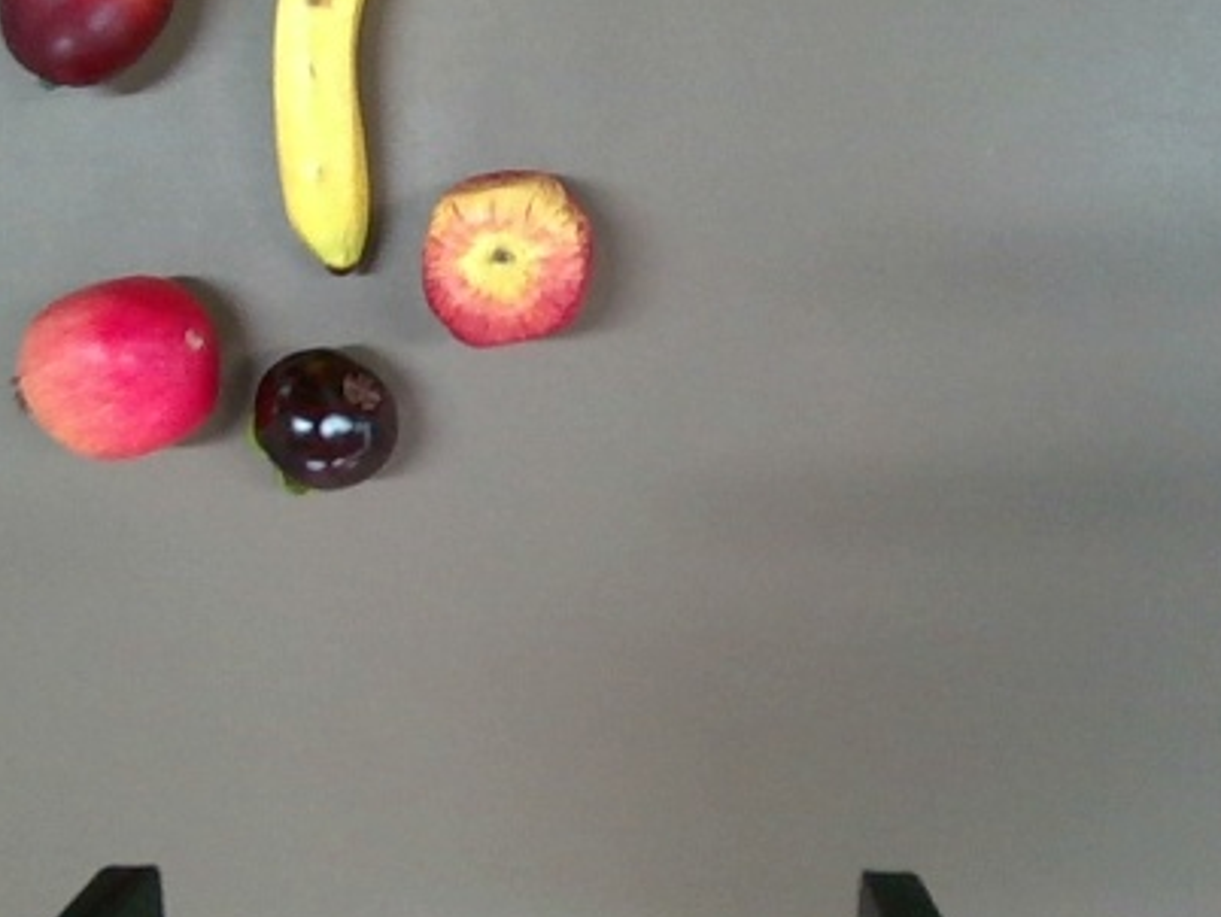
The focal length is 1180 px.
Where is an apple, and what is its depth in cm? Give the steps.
Position in the image: (508, 238)
Opposite edges: (507, 171), (507, 341)
Size in the image = 341 - 171 = 170 px
Actual size ≈ 6.4 cm
Depth = focal length * actual size / size in the image = 1180 * 6.4 / 170 = 44.4 cm
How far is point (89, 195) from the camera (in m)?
0.514
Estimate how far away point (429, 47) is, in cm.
49.1
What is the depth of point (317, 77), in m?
0.461
